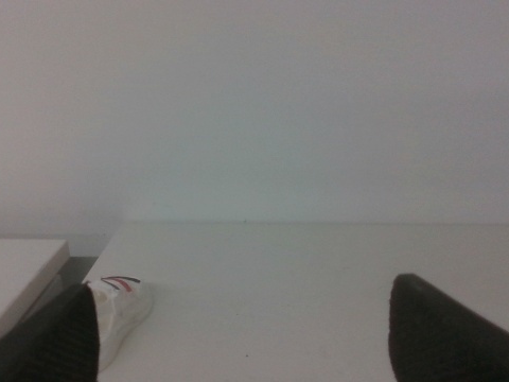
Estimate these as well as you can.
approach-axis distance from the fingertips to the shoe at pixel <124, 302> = 27 centimeters
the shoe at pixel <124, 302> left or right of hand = left
